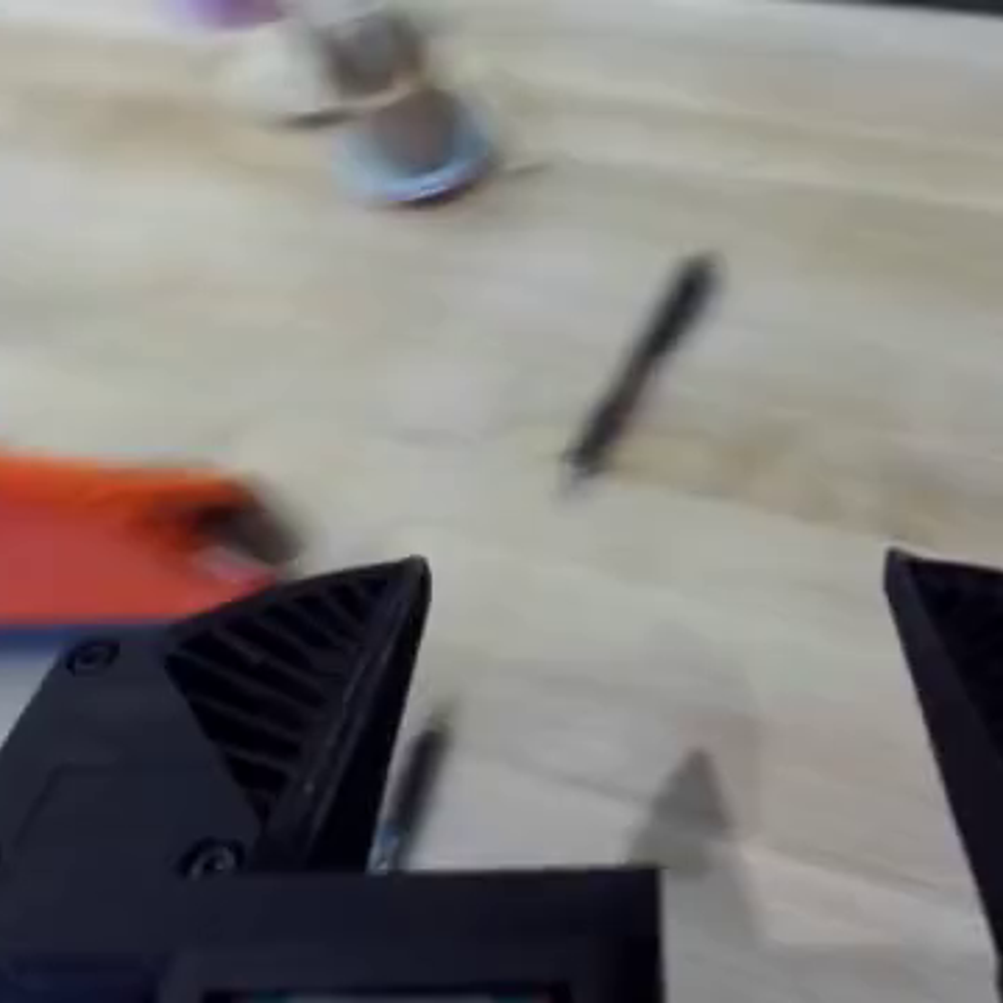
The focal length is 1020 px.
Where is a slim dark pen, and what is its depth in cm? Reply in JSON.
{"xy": [697, 277], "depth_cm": 49.5}
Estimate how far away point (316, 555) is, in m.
0.466
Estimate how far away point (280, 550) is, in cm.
47.0
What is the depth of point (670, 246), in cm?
51.4
